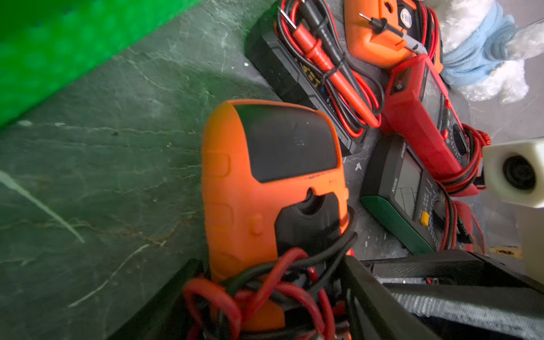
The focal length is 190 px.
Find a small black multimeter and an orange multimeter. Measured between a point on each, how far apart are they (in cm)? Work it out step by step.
Small black multimeter: pixel (403, 197), depth ≈ 17.7 cm
Orange multimeter: pixel (274, 190), depth ≈ 7.3 cm
Offset in the image plane ≈ 12.3 cm
Depth offset = 17.7 - 7.3 = 10.4 cm
Straight-line distance = √(offset in the image plane² + depth offset²) = √(12.3² + 10.4²) = 16.1 cm
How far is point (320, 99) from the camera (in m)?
0.14
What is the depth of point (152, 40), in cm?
10.3
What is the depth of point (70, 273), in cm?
7.6
